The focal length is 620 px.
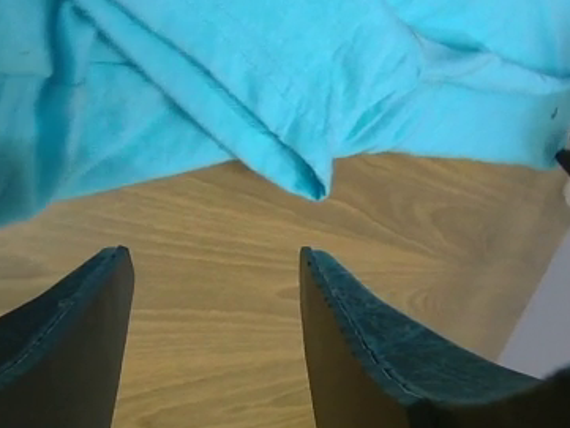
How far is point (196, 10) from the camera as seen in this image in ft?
0.58

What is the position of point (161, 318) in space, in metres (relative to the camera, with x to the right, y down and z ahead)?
(-0.050, 0.042, 0.249)

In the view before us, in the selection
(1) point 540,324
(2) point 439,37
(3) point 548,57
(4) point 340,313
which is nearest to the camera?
(4) point 340,313

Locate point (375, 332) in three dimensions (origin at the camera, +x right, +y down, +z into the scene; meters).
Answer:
(0.013, 0.017, 0.092)

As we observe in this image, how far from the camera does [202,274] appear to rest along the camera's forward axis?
0.26 meters

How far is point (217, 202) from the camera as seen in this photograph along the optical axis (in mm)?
245

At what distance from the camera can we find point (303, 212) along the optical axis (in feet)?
0.99

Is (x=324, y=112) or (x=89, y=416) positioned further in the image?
(x=324, y=112)

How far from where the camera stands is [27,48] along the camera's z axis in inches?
5.44

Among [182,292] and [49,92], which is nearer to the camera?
[49,92]

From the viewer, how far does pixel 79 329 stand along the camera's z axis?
0.10 meters

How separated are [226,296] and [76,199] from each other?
0.350 ft

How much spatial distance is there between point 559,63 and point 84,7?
449mm

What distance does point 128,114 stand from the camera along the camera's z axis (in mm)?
179

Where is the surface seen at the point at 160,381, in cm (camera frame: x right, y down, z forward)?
(-5.5, 7.3, 26.9)

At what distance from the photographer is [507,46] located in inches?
15.60

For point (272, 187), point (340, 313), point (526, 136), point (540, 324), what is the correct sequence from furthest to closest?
point (540, 324) → point (526, 136) → point (272, 187) → point (340, 313)

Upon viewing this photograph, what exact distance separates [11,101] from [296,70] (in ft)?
0.35

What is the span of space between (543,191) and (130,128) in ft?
1.91

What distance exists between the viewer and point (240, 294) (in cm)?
28.9

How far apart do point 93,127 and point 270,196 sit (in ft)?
0.37

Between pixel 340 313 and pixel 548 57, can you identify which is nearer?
pixel 340 313

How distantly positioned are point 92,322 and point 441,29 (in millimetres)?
262
